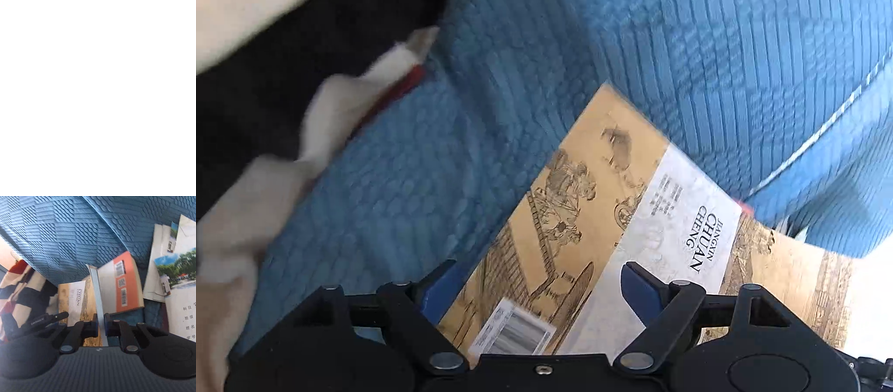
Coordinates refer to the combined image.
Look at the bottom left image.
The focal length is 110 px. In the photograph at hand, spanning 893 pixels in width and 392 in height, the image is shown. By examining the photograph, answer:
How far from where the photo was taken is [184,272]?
160mm

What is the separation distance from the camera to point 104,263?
325 mm

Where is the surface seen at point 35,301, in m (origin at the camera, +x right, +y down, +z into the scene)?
(-0.265, 0.034, 0.415)

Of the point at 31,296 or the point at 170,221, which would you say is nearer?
the point at 170,221

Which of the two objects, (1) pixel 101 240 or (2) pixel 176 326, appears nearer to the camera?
(2) pixel 176 326

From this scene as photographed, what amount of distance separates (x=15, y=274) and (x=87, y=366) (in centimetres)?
69.6

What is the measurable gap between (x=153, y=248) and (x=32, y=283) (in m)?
0.482

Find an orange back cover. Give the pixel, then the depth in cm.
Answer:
[128, 286], 23.5 cm

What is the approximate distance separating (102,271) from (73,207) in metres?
0.194

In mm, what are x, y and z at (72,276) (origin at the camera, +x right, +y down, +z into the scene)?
(-96, -65, 419)

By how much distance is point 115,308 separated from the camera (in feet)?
0.805

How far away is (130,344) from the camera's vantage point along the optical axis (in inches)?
2.42

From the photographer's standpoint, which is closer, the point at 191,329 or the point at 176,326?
the point at 191,329

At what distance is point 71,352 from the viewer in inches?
2.18

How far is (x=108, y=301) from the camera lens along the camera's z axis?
0.267 metres

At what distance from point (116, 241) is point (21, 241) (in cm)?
34.3

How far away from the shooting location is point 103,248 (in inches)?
11.07

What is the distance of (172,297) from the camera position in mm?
165
